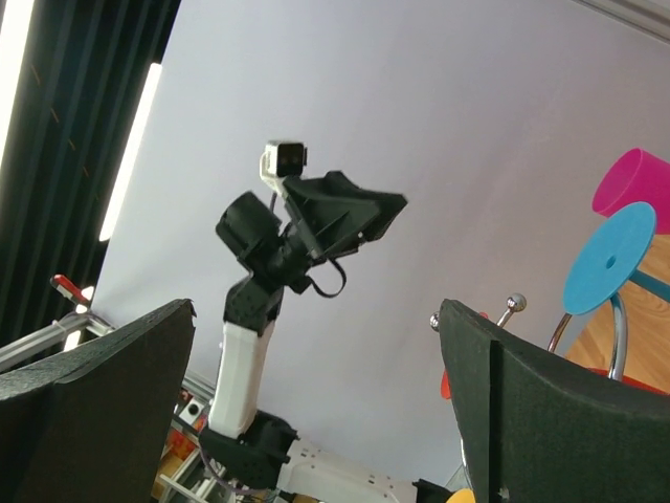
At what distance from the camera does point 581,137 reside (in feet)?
2.46

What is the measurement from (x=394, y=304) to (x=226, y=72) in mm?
561

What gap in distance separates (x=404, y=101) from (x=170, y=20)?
2.30m

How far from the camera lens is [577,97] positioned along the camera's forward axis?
73.7 centimetres

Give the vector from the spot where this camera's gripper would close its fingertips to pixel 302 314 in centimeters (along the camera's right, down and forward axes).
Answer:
(-6.3, 11.5, 80.5)

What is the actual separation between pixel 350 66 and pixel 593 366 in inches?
25.18

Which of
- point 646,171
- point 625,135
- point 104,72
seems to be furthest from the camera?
point 104,72

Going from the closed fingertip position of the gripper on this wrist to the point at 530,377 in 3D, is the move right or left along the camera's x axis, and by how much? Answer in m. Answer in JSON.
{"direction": "right", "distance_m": 0.042}

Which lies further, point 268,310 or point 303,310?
point 303,310

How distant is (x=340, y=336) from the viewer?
3.099ft

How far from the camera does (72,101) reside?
2.19 metres

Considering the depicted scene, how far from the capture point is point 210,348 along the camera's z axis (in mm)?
1032

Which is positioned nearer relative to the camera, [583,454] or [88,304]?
[583,454]

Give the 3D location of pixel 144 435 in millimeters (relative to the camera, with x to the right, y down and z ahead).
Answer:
(-47, 45, 110)

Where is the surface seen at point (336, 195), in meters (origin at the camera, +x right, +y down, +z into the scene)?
(0.002, -0.062, 0.500)

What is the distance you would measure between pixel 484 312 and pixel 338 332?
294 millimetres

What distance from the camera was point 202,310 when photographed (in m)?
1.01

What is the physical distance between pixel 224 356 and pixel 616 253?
0.49 metres

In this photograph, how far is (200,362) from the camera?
41.34 inches

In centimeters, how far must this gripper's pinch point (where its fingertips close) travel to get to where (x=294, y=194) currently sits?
36.5

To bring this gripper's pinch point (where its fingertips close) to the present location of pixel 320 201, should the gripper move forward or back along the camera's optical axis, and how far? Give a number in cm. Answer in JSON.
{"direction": "forward", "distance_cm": 33.8}

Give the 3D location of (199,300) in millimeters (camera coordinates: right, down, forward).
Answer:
(-305, 109, 1009)

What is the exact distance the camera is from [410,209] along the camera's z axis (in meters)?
0.85

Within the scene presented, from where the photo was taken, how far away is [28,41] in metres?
1.84

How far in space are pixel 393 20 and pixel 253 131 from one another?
1.074 feet

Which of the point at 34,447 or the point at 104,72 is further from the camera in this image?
the point at 104,72

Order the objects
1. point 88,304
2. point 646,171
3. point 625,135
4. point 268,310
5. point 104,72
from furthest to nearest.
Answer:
point 104,72, point 88,304, point 625,135, point 268,310, point 646,171
